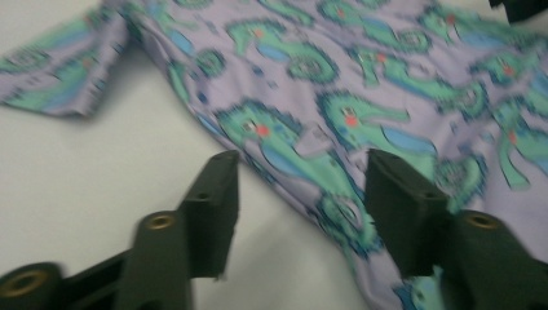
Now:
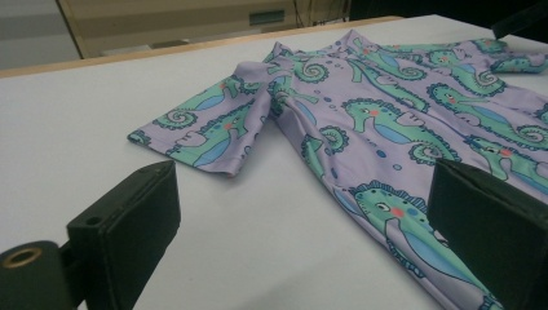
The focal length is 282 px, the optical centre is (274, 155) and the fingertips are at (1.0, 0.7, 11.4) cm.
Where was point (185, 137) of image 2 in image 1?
[31, 81]
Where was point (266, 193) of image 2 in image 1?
[126, 127]
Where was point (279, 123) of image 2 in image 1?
[148, 51]
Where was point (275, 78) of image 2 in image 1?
[148, 4]
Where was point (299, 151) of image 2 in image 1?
[167, 80]
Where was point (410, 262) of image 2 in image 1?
[265, 173]
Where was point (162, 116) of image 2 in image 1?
[1, 60]
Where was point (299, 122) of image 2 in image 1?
[160, 46]
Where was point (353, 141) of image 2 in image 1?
[230, 63]
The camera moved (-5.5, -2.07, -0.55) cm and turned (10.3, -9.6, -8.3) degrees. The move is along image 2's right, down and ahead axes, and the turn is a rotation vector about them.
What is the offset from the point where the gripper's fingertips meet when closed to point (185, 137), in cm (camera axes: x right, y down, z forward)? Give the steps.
In image 1: (31, 81)
Lens distortion: small
Without the rotation = (31, 81) rotated by (-10.3, 9.6, 8.3) degrees = (118, 112)
Shift in x = 118 - 185 = -67 px
Pixels from centre = 118 - 274 = -156 px
Depth = (focal length * move right - pixels from centre * move ahead) / shift = (282 * (-5.5) - (-156) * (-0.55)) / (-67) = (-1551 - 85.8) / (-67) = -1636.8 / (-67) = 24.4 cm
Right of the camera = (x - centre x) * depth / focal length = (185 - 274) * 24.4 / 282 = -7.7 cm
Down from the camera = (y - centre y) * depth / focal length = (137 - 155) * 24.4 / 282 = -1.6 cm
Offset = (right, down, depth) - fingertips = (-7.7, -1.6, 24.4) - (1.0, 0.7, 11.4) = (-8.7, -2.3, 13.0) cm
Would the fingertips close on that exact spot? no
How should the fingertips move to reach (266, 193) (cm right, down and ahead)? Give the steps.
In image 1: (126, 127)
Lens distortion: small
Without the rotation = (126, 127) rotated by (-10.3, 9.6, 8.3) degrees = (184, 162)
Shift in x = 184 - 266 = -82 px
Pixels from centre = 184 - 274 = -90 px
Depth = (focal length * move right - pixels from centre * move ahead) / shift = (282 * (-5.5) - (-90) * (-0.55)) / (-82) = (-1551 - 49.5) / (-82) = -1600.5 / (-82) = 19.5 cm
Right of the camera = (x - centre x) * depth / focal length = (266 - 274) * 19.5 / 282 = -0.6 cm
Down from the camera = (y - centre y) * depth / focal length = (193 - 155) * 19.5 / 282 = 2.6 cm
Offset = (right, down, depth) - fingertips = (-0.6, 2.6, 19.5) - (1.0, 0.7, 11.4) = (-1.6, 1.9, 8.1) cm
Would the fingertips close on that exact spot? no
